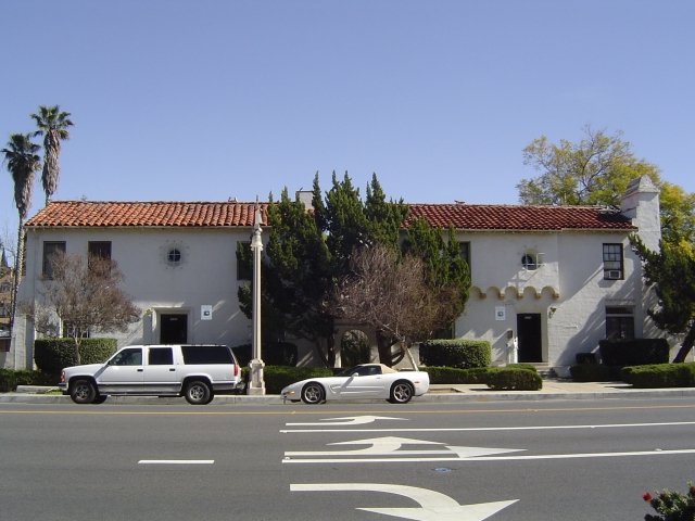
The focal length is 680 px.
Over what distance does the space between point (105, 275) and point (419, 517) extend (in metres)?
18.2

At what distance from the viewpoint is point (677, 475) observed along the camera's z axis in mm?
9180

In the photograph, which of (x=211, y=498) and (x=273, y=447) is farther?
(x=273, y=447)

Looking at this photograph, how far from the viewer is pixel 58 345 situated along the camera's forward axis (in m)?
23.2

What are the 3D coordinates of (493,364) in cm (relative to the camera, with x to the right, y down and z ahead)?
(571, 405, 2669)

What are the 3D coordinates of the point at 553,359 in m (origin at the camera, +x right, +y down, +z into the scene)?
(8.23, 3.97, 27.30)

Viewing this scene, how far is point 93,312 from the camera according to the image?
21312 mm

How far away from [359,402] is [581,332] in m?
12.6

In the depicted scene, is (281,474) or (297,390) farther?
(297,390)

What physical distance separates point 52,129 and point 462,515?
37.3 m

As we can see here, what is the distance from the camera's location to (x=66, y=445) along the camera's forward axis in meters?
11.3

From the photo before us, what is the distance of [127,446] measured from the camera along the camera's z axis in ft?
36.8

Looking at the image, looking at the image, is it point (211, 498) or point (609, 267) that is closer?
point (211, 498)

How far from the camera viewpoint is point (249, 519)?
7129 mm

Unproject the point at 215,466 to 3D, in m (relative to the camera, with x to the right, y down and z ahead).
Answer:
(-1.86, 2.91, 9.64)

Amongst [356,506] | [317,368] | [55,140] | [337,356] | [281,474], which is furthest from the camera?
[55,140]

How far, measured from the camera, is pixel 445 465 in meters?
9.86

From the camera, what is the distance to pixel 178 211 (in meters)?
27.5

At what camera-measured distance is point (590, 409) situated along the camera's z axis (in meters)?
16.8

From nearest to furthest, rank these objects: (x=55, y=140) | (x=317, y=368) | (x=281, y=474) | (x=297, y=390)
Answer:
(x=281, y=474)
(x=297, y=390)
(x=317, y=368)
(x=55, y=140)

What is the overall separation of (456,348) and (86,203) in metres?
15.9

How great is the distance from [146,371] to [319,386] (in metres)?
4.66

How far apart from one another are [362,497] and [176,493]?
7.29ft
